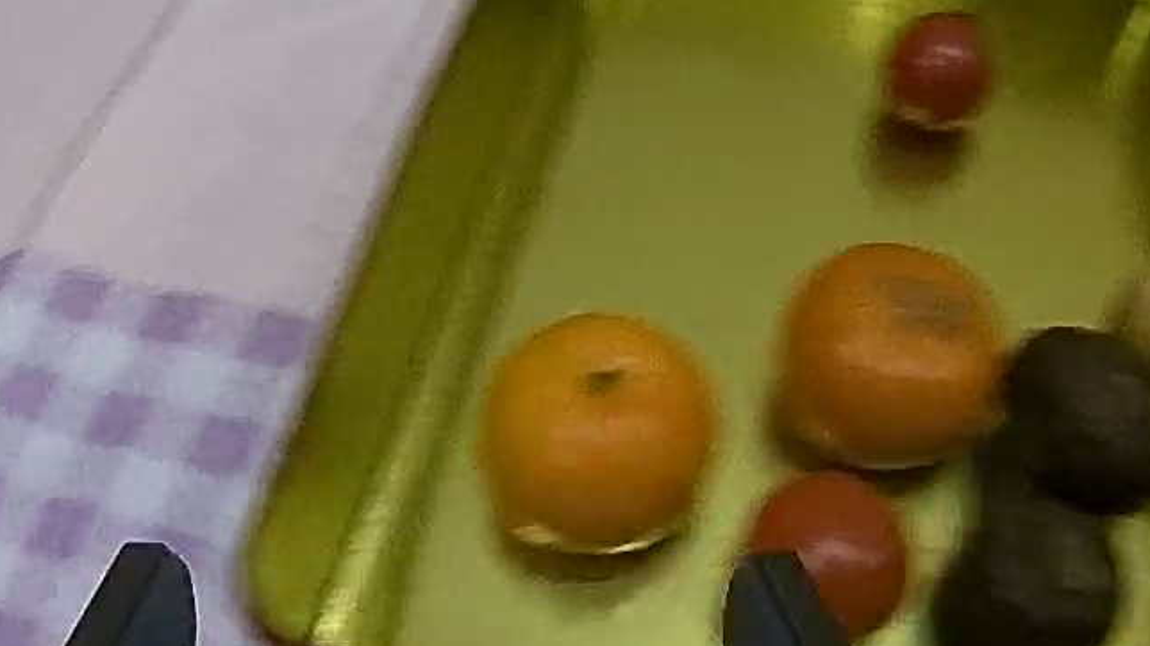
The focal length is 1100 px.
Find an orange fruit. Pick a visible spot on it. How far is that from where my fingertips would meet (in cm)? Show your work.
Where the fingertips would meet: at (452, 565), depth ≈ 13.1 cm
Orange fruit: at (602, 411), depth ≈ 17.5 cm
Ahead = object depth - fingertip depth = 17.5 - 13.1 = 4.4 cm
Right of the fingertips ≈ 2.4 cm
Down from the fingertips ≈ -1.3 cm
Total distance = √(ahead² + right² + down²) = √(4.4² + 2.4² + (-1.3)²) = 5.2 cm
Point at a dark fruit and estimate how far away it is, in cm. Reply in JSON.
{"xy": [1088, 411], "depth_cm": 16.6}
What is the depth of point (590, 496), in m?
0.17
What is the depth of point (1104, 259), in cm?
21.7
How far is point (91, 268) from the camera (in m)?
0.25
